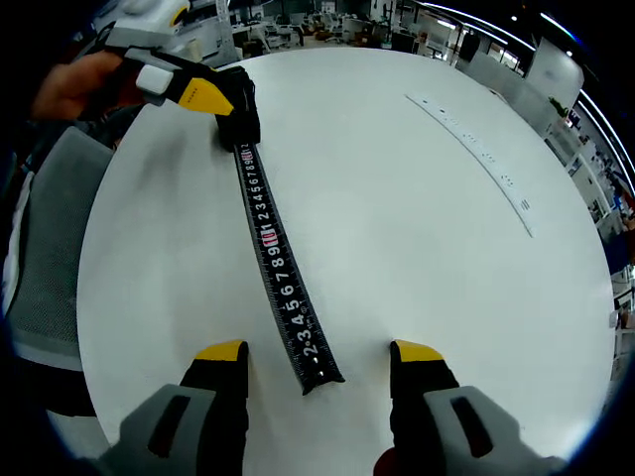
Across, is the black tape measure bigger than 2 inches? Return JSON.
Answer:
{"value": false}
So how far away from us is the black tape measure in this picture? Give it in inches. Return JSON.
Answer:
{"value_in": 4.3}
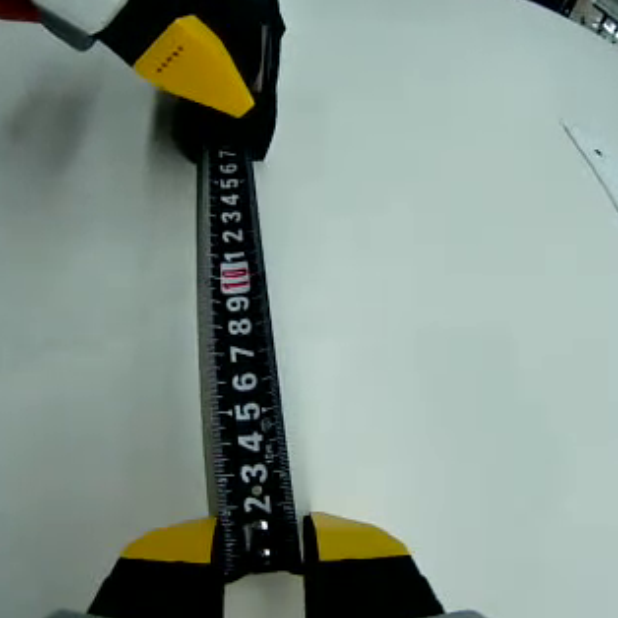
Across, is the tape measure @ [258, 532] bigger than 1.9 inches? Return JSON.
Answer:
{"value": false}
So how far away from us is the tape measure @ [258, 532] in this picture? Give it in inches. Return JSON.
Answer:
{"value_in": 4.2}
